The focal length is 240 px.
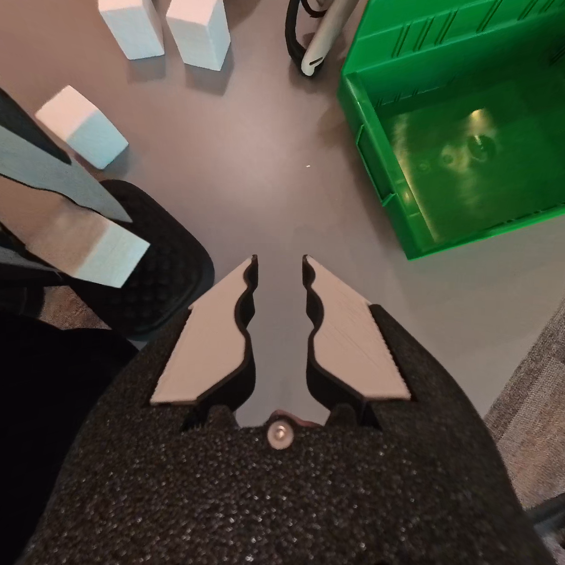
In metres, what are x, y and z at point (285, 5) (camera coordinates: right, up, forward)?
(0.005, 0.371, 0.318)

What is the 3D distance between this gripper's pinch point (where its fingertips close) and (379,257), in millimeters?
156

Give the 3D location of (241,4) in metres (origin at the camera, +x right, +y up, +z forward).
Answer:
(-0.055, 0.375, 0.320)

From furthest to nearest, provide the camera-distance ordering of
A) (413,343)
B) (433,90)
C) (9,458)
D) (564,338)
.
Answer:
(564,338) > (433,90) > (9,458) > (413,343)

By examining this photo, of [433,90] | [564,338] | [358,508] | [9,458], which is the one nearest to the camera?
[358,508]

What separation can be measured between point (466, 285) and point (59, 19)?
2.043 feet

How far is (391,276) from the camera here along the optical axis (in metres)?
0.26

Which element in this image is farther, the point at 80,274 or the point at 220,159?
the point at 220,159

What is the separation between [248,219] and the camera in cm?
27.4

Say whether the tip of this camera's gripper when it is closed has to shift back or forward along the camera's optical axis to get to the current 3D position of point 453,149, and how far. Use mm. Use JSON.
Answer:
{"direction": "forward", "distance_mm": 127}

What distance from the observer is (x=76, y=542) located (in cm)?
3.8

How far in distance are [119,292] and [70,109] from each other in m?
0.19

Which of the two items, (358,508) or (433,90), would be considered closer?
(358,508)

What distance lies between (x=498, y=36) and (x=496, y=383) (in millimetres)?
366

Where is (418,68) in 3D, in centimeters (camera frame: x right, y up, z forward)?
(14.8, 23.3, 25.8)

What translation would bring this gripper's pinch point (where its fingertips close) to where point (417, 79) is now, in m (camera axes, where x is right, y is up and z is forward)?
(0.155, 0.218, 0.119)

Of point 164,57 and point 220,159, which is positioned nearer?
point 220,159

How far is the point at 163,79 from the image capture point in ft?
1.00

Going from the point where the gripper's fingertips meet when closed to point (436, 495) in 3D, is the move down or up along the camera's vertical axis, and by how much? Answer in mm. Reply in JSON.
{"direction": "down", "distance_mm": 53}

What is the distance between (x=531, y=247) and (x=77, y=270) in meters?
0.43

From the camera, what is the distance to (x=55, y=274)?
0.825ft

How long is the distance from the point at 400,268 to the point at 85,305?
1298 millimetres

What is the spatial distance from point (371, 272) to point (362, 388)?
0.704ft

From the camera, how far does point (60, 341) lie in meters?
0.26

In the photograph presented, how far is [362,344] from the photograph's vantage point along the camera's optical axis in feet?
0.26

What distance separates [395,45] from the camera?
229mm

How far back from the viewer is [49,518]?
0.141ft
